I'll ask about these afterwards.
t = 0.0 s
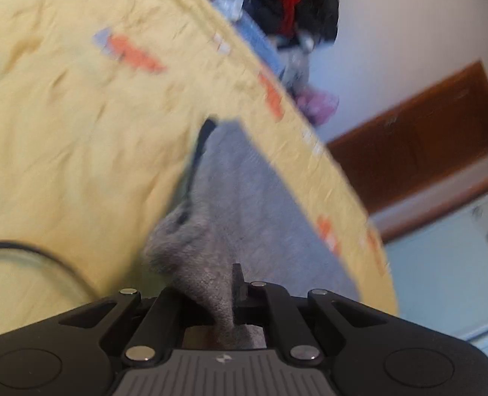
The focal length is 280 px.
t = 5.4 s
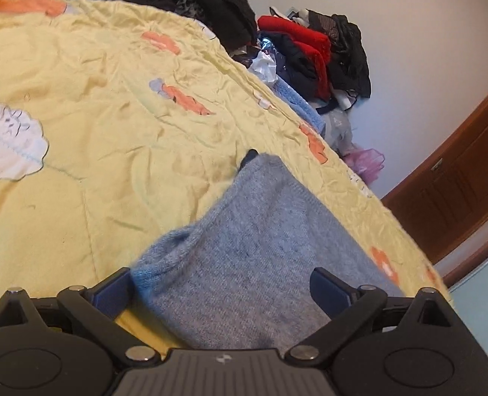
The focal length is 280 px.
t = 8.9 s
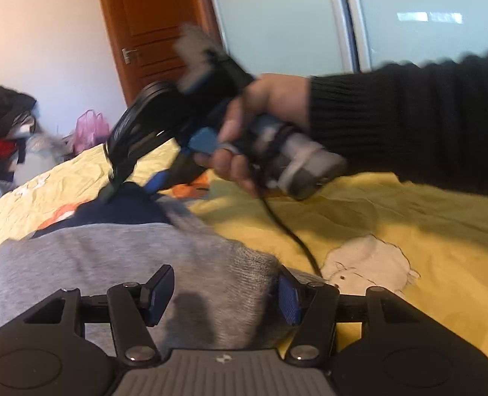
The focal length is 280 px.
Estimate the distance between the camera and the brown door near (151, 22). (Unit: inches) Around 79.4 inches.
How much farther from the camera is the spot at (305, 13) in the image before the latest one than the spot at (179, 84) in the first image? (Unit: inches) 58.0 inches.
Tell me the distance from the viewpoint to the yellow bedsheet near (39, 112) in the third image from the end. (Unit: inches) Around 5.3 inches.
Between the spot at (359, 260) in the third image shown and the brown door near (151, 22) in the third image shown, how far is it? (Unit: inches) Around 101.4 inches.
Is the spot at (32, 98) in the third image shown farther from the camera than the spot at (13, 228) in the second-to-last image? Yep.
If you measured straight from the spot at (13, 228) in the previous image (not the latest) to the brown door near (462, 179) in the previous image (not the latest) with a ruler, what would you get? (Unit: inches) Around 110.9 inches.
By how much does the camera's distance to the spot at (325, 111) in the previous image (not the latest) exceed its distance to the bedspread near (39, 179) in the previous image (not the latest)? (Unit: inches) Around 69.0 inches.
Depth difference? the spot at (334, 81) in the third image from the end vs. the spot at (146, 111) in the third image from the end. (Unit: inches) Around 77.1 inches.
